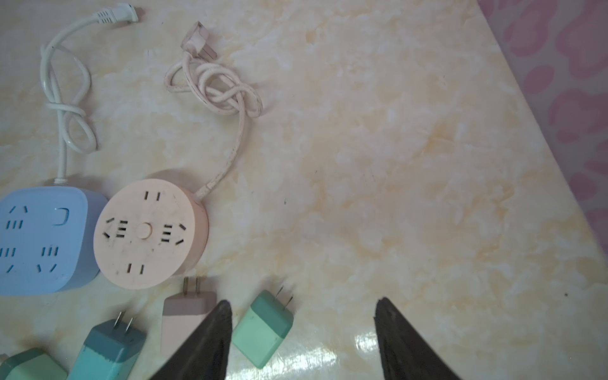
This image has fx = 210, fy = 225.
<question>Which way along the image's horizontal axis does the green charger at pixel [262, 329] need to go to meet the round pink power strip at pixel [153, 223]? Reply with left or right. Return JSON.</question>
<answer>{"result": "left"}</answer>
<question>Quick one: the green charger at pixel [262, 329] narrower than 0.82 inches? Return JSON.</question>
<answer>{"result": false}</answer>
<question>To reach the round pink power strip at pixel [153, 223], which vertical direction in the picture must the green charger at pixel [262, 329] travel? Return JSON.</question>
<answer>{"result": "up"}</answer>
